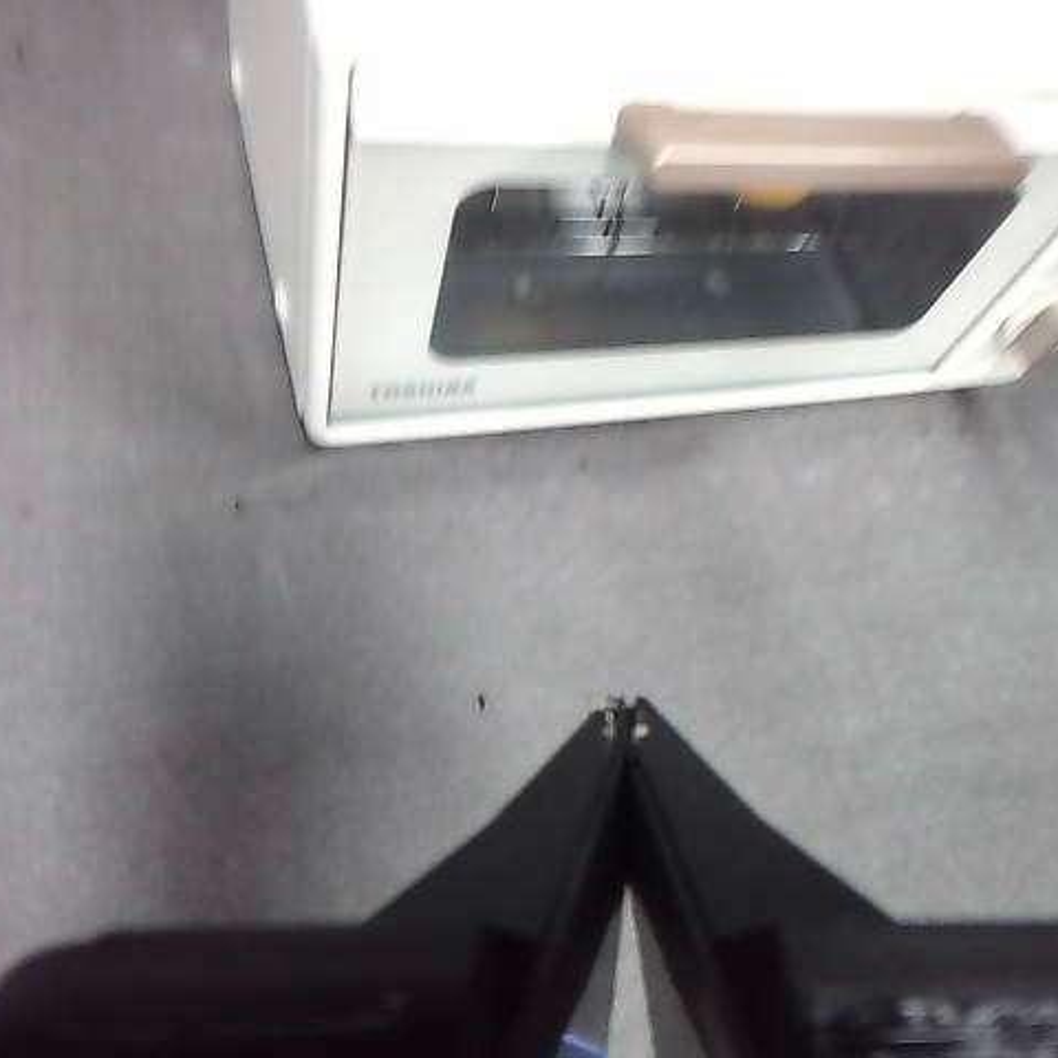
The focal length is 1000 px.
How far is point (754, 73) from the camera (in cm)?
28.5
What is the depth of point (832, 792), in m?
0.410
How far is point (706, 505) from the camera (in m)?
0.462
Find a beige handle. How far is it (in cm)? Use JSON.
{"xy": [743, 153], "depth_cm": 28.1}
